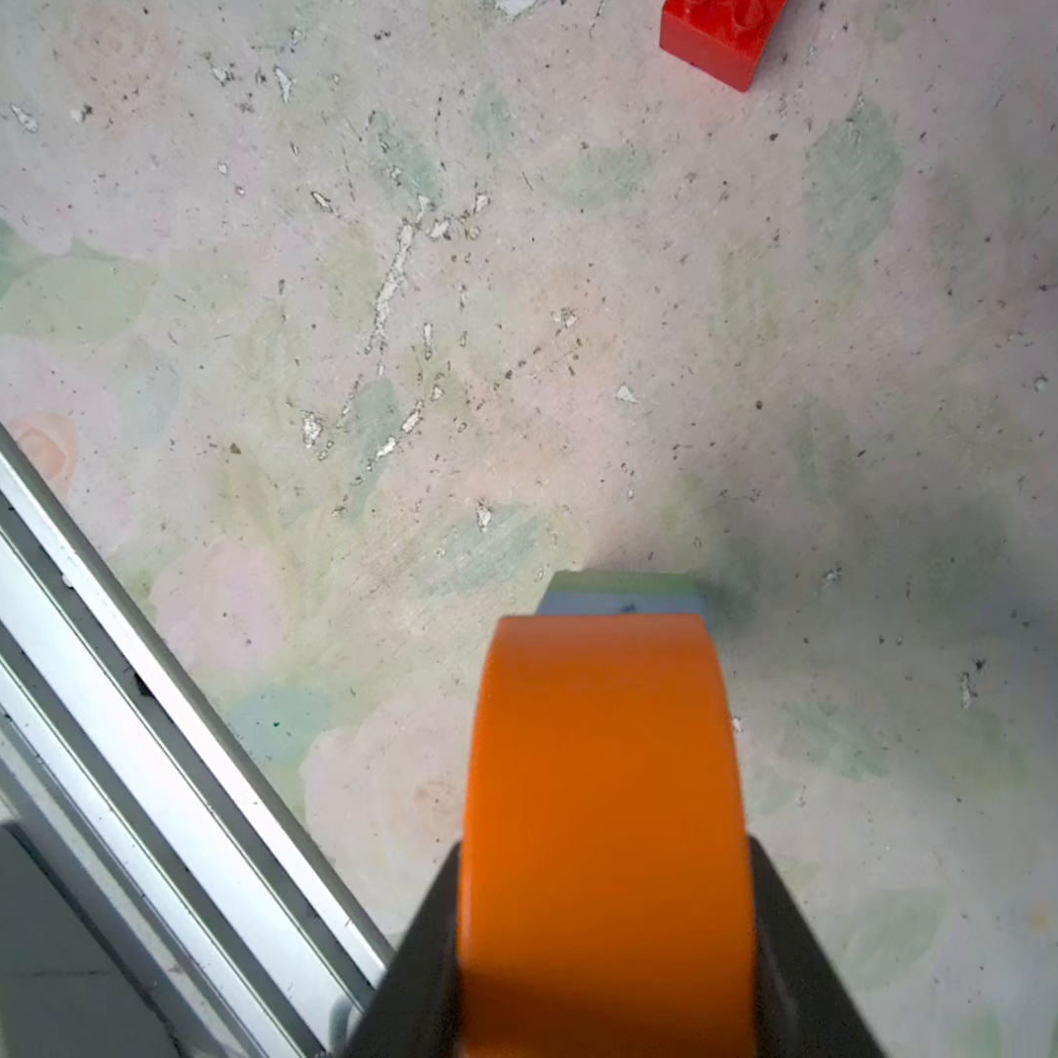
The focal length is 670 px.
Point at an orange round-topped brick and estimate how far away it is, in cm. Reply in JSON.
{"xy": [604, 932], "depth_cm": 7.1}
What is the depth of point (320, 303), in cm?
23.1
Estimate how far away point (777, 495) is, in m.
0.229
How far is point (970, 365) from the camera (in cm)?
22.4
